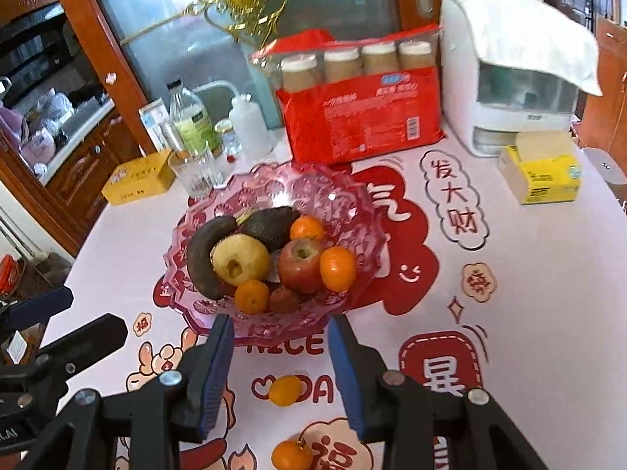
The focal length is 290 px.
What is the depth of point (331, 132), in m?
0.440
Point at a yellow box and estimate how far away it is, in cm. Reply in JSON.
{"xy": [144, 177], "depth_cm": 56.7}
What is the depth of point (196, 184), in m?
0.541
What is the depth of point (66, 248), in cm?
115.2
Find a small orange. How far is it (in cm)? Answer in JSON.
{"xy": [337, 262], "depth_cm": 28.0}
